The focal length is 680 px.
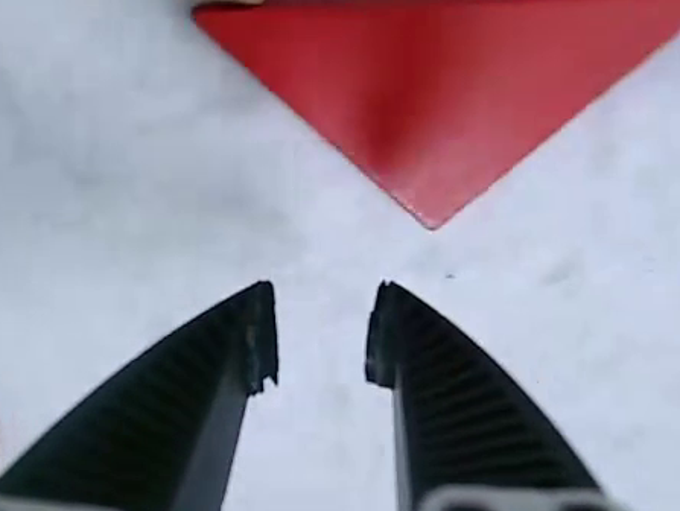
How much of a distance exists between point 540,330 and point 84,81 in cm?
11.8

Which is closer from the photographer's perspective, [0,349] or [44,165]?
[44,165]

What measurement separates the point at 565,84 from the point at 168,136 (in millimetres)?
81

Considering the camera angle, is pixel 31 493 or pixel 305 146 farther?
pixel 305 146

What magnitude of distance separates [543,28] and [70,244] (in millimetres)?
114

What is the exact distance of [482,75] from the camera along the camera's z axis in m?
0.129

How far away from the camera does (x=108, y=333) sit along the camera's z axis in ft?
0.573

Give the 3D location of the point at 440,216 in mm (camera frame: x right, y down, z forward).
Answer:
(21, -8, 147)

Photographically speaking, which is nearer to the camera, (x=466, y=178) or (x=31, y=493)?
(x=31, y=493)

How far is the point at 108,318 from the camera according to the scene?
0.172m

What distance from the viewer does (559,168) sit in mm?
145

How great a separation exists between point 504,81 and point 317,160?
4.2 centimetres

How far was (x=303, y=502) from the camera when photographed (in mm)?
203

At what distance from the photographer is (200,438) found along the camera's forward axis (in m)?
0.094

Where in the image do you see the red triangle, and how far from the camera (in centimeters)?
(454, 78), 12.9 centimeters

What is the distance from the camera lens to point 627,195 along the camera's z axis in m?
0.147

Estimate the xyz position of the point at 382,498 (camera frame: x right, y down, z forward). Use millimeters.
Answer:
(12, 69, 201)

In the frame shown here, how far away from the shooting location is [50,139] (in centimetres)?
14.7
